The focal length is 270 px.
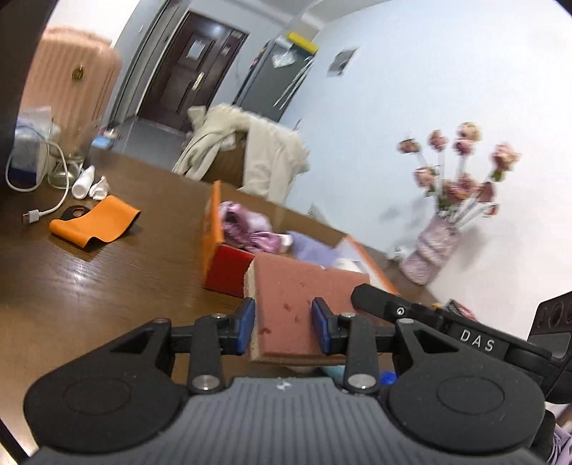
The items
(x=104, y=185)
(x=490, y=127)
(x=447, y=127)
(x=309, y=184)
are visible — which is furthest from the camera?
(x=309, y=184)

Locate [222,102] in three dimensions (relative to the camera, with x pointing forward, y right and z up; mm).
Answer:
(4064, -1081, 2341)

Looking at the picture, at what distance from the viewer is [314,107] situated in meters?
2.221

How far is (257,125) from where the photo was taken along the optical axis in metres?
1.111

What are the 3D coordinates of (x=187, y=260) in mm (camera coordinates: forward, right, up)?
(360, -138, -30)

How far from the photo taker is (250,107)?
2.758m

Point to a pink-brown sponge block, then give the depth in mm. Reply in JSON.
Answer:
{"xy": [297, 286], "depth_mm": 163}

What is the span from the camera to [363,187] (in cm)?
136.7

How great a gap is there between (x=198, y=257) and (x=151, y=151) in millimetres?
3054

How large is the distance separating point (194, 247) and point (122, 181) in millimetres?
222

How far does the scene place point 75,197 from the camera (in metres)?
0.317

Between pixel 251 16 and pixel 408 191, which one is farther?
pixel 251 16

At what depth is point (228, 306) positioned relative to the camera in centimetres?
32.6

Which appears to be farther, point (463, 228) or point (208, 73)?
point (208, 73)

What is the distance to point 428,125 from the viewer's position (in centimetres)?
104.5

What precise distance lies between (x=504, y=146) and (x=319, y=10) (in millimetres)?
3321

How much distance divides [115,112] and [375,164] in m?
3.428

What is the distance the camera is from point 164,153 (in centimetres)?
292.2

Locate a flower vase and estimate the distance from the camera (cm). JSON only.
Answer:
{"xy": [433, 250], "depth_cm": 78.8}

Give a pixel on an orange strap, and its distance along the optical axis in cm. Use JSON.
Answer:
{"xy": [97, 225], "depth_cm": 29.5}
